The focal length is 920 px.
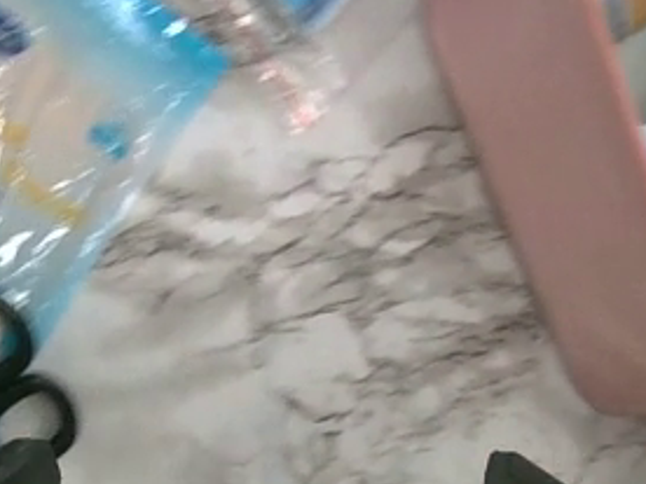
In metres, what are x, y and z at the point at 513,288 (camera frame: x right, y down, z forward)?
(0.082, 0.021, 0.398)

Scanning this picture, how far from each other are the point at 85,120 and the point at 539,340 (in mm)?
215

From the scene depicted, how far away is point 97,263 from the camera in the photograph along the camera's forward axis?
0.313m

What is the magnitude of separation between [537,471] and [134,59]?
0.234m

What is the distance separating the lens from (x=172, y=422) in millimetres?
320

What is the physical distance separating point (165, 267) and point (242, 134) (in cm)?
5.8

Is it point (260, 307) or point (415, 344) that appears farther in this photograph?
point (415, 344)

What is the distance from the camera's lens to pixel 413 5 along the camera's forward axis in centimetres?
38.5

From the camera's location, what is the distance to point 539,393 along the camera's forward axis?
401mm

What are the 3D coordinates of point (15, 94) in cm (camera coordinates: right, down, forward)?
(-9.7, -4.6, 29.4)

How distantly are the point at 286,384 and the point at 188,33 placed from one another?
0.430ft

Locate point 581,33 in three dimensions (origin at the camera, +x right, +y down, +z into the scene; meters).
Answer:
(0.086, -0.068, 0.317)

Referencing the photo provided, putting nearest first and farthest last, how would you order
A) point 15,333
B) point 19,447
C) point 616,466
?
point 19,447
point 15,333
point 616,466

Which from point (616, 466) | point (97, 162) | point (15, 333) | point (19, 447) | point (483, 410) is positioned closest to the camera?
point (19, 447)

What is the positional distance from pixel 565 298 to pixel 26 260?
0.710 ft

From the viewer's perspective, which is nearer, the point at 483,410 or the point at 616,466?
the point at 483,410

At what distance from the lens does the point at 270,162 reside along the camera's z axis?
34.8 cm

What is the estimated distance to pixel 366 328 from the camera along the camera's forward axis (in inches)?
14.23

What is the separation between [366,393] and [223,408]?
6.1cm

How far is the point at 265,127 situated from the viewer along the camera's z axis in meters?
0.348

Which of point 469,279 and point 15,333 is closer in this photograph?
point 15,333

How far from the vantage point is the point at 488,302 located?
15.40 inches

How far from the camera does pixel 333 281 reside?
0.356 meters
